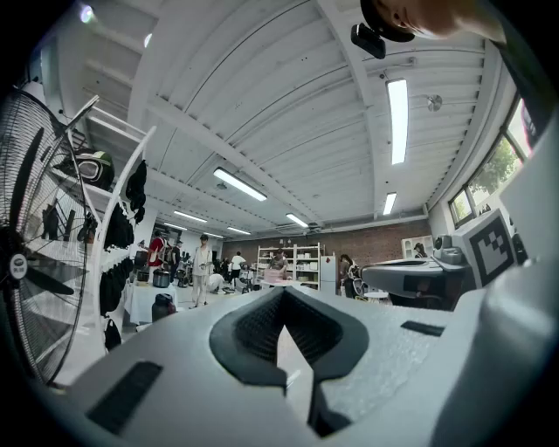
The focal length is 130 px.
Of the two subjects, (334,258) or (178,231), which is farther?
(178,231)

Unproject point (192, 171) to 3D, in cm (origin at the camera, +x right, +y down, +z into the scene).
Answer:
(-192.9, -109.3, 246.9)

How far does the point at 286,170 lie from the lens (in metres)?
2.465

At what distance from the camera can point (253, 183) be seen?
292.6 cm

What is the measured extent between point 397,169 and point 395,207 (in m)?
1.978

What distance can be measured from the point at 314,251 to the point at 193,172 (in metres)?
4.471

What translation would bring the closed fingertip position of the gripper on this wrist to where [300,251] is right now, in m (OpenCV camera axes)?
(0.744, 1.111, 4.955)

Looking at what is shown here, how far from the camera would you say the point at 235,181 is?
221.3 cm

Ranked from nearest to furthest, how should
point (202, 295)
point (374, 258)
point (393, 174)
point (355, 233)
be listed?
point (393, 174)
point (202, 295)
point (374, 258)
point (355, 233)

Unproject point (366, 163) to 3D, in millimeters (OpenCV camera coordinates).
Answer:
(1561, -1057, 2048)

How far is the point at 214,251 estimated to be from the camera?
586.5cm

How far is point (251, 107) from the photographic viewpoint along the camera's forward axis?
1319 millimetres

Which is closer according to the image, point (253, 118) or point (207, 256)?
point (253, 118)

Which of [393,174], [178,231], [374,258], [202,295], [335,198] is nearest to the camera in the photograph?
[393,174]

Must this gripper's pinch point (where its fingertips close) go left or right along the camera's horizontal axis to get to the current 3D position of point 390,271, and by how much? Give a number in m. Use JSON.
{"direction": "right", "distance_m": 0.115}

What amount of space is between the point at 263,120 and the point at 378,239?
15.667ft

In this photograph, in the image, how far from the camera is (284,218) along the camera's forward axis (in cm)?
500.5

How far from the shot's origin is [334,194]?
10.260 ft

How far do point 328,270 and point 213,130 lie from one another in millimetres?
4719

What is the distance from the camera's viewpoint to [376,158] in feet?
5.440

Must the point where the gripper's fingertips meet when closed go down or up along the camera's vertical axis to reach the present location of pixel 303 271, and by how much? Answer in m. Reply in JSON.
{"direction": "down", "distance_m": 1.830}

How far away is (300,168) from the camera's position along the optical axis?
7.762 feet

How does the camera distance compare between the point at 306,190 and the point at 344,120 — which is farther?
the point at 306,190

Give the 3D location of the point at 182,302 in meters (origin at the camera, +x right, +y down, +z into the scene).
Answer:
(-2.368, 1.970, 2.456)

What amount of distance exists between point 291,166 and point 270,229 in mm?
3762

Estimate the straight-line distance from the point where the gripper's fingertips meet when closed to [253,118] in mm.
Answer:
1998

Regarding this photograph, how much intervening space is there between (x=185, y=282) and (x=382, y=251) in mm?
7079
